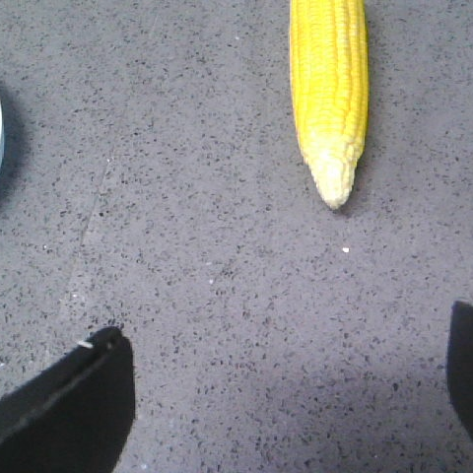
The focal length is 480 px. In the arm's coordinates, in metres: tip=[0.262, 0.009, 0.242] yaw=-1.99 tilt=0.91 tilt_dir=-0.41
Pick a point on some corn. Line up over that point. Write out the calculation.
Corn: pixel (329, 89)
Spot straight below the gripper: (301, 439)
Gap right in the image ≈ 0.022 m
Gap up in the image ≈ 0.176 m
Image right, in the arm's axes = (cos(yaw), sin(yaw)) = (cos(-1.99), sin(-1.99)) = (-0.407, -0.913)
Image up, in the arm's axes = (-sin(yaw), cos(yaw)) = (0.913, -0.407)
Move = gap right × image right + gap up × image up = 0.022 × (-0.407, -0.913) + 0.176 × (0.913, -0.407) = (0.152, -0.092) m
Target = tip + move = (0.262, 0.009) + (0.152, -0.092) = (0.414, -0.083) m
Distance to move = √(0.152² + (-0.092)²) = 0.178 m
Already lined up (within 0.02 m)? 0.178 ≥ 0.02, so no
